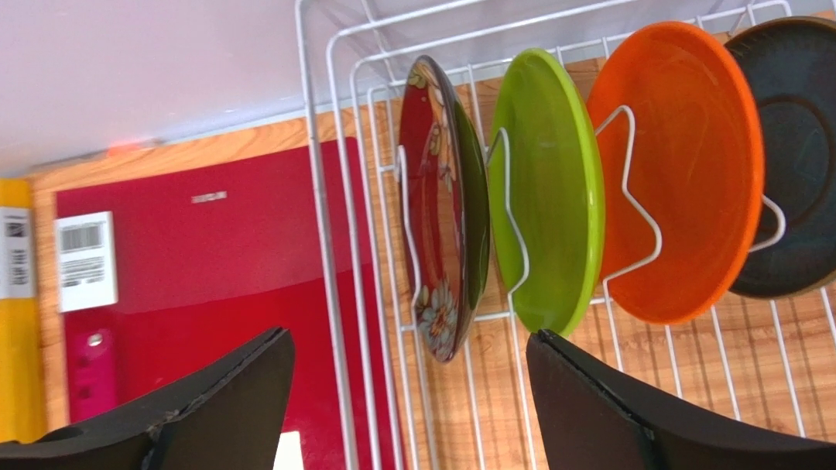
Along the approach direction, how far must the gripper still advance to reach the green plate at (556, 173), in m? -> About 0.093m, forward only.
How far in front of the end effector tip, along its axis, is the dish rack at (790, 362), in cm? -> Around 7.4cm to go.
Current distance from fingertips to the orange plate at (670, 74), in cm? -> Around 19.0cm to the orange plate at (670, 74).
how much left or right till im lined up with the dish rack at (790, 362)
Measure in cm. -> Approximately 24.0cm right.
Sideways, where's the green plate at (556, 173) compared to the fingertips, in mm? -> About 66mm right.
